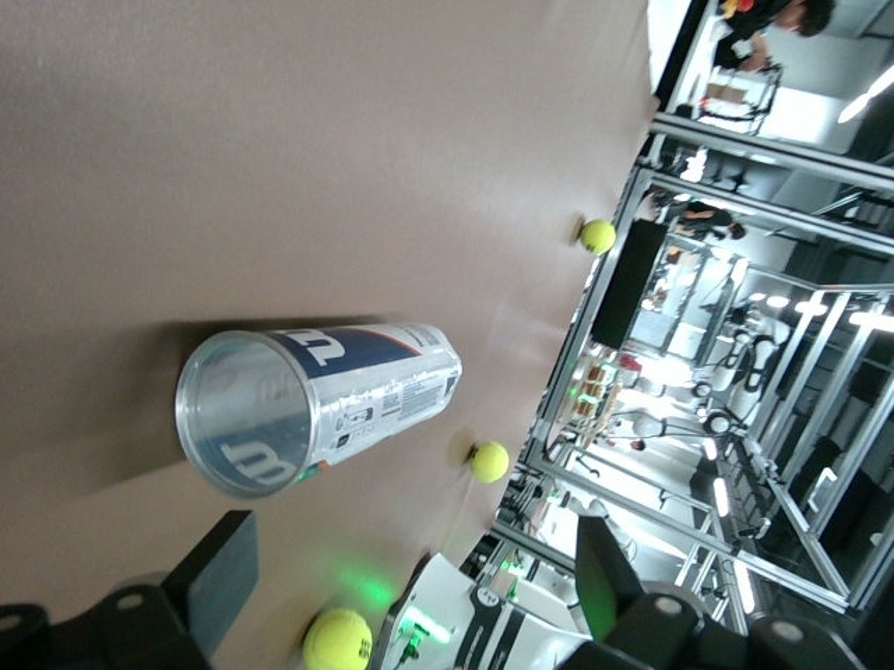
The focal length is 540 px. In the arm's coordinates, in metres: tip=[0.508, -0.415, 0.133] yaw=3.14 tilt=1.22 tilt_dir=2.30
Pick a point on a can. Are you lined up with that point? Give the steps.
Can: pixel (349, 401)
Spot straight below the gripper: (100, 374)
Gap right in the picture ≈ 0.063 m
Gap up in the picture ≈ -0.057 m
Picture right, in the arm's axes = (cos(yaw), sin(yaw)) = (cos(3.14), sin(3.14)) = (-1.000, 0.002)
Picture up, in the arm's axes = (-sin(yaw), cos(yaw)) = (-0.002, -1.000)
Move = gap right · picture right + gap up · picture up = 0.063 · (-1.000, 0.002) + (-0.057) · (-0.002, -1.000) = (-0.063, 0.057) m
Target = tip + move = (0.508, -0.415) + (-0.063, 0.057) = (0.445, -0.358) m
Distance to move = √((-0.063)² + 0.057²) = 0.085 m
Lined up (within 0.02 m)? 0.085 ≥ 0.02, so no
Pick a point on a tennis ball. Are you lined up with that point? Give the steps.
Tennis ball: pixel (340, 638)
Spot straight below the gripper: (100, 374)
Gap right in the picture ≈ 0.005 m
Gap up in the picture ≈ -0.402 m
Picture right, in the arm's axes = (cos(yaw), sin(yaw)) = (cos(3.14), sin(3.14)) = (-1.000, 0.002)
Picture up, in the arm's axes = (-sin(yaw), cos(yaw)) = (-0.002, -1.000)
Move = gap right · picture right + gap up · picture up = 0.005 · (-1.000, 0.002) + (-0.402) · (-0.002, -1.000) = (-0.004, 0.402) m
Target = tip + move = (0.508, -0.415) + (-0.004, 0.402) = (0.504, -0.013) m
Distance to move = √((-0.004)² + 0.402²) = 0.402 m
Lined up (within 0.02 m)? 0.402 ≥ 0.02, so no
